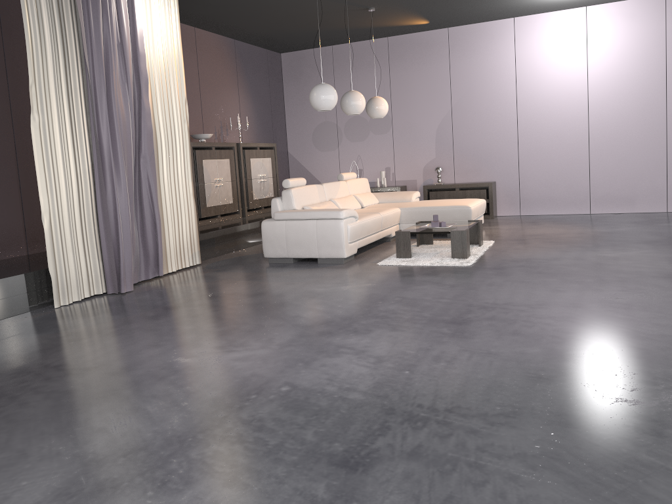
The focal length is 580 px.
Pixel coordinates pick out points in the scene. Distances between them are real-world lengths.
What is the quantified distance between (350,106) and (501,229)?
8.38 feet

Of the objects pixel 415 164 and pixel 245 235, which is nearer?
pixel 245 235

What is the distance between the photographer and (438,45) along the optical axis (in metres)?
9.25

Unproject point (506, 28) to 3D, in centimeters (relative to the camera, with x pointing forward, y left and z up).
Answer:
(881, -258, 295)

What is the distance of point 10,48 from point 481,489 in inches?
225

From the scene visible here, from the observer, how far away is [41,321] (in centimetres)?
416

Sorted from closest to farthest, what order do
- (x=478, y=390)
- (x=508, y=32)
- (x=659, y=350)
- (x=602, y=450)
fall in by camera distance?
(x=602, y=450), (x=478, y=390), (x=659, y=350), (x=508, y=32)

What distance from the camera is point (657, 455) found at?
1.84 metres

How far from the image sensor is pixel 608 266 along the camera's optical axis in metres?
4.79

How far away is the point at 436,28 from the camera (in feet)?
30.0

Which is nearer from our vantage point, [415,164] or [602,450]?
[602,450]

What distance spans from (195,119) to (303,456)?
6753 millimetres

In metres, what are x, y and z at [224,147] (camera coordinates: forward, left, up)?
(8.06, 1.54, 1.05)

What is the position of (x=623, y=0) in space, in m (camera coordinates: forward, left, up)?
(8.13, -4.03, 3.12)

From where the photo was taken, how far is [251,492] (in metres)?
1.78

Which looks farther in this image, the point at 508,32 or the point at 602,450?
the point at 508,32

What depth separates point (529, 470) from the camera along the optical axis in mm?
1805

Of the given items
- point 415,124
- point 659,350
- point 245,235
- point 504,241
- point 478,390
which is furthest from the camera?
point 415,124

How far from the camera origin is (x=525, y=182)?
8.96m

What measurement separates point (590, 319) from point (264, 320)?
1985 mm

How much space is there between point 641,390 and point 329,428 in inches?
49.8

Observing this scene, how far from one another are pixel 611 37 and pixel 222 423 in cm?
816

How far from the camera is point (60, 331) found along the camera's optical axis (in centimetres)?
384
